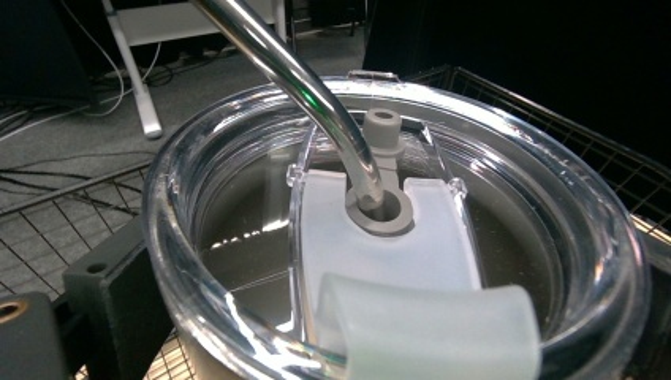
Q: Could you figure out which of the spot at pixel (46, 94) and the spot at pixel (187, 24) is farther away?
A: Farther: the spot at pixel (187, 24)
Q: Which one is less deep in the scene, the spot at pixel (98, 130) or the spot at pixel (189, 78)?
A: The spot at pixel (98, 130) is nearer.
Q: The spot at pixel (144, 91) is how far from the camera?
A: It's 1.72 meters away.
